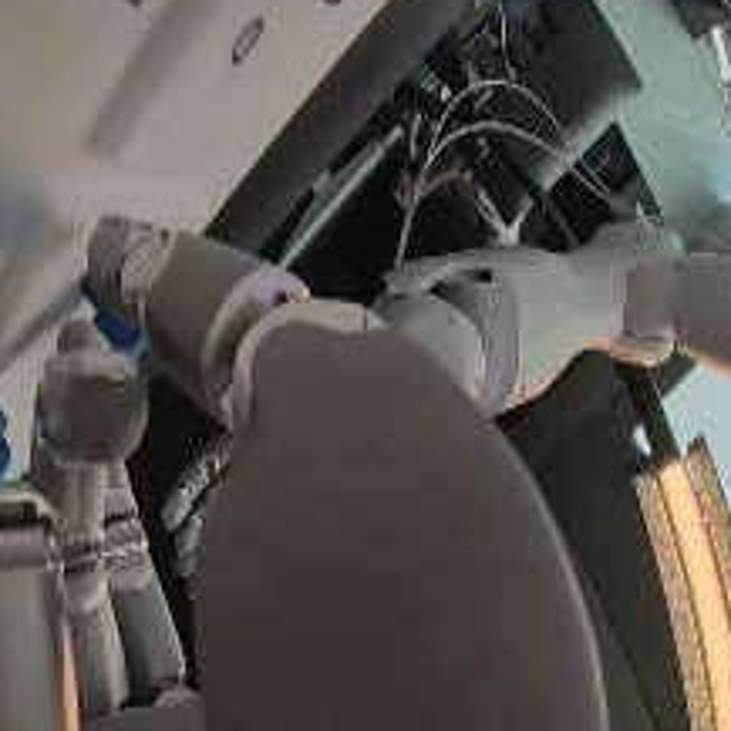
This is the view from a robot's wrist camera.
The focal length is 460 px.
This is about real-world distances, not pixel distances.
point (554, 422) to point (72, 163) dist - 302.9 centimetres
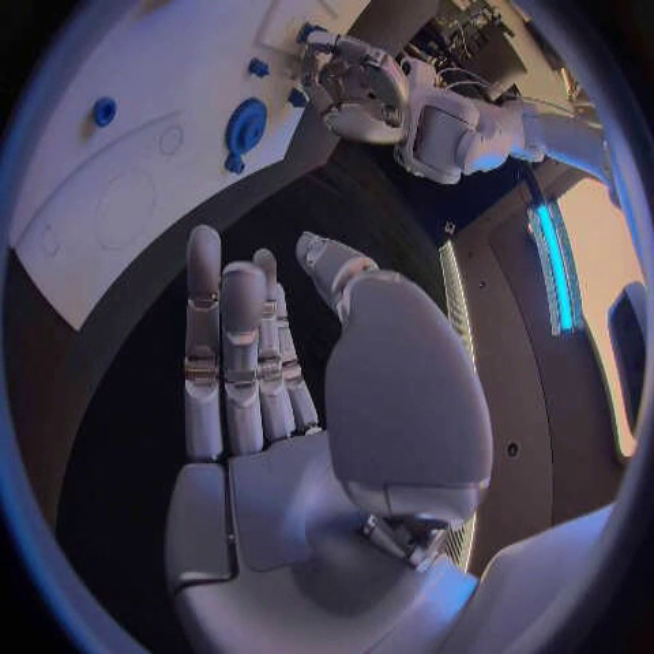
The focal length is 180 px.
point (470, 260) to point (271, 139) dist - 200.2 centimetres
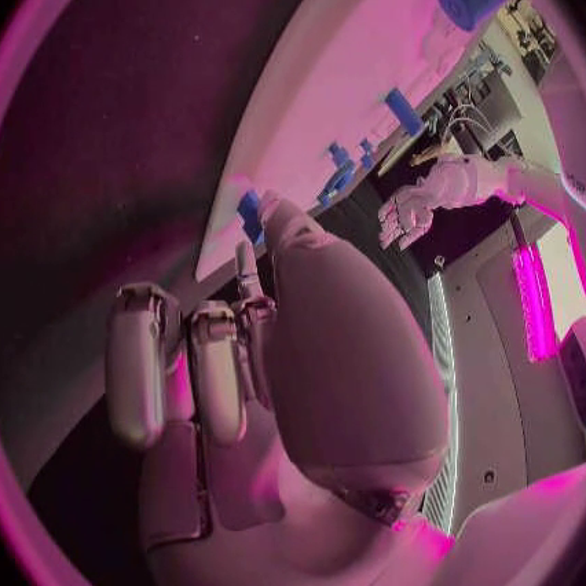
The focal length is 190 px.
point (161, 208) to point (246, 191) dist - 5.7 centimetres
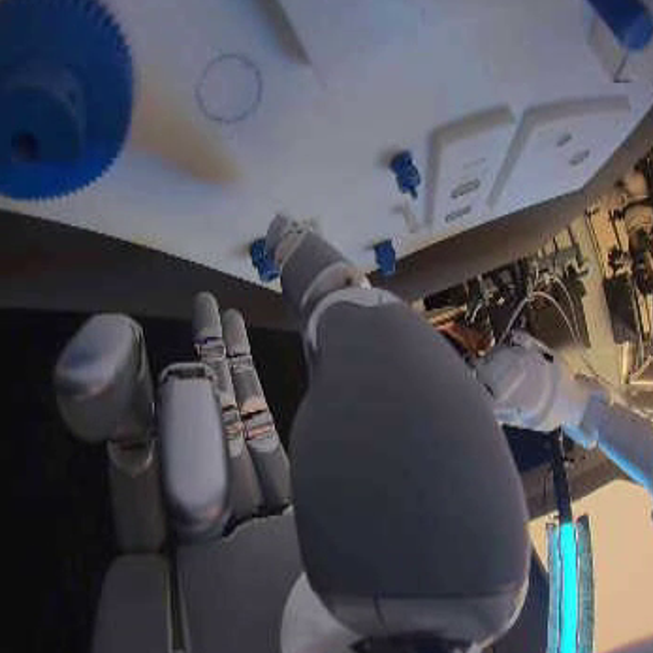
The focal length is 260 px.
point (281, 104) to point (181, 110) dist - 3.8 centimetres
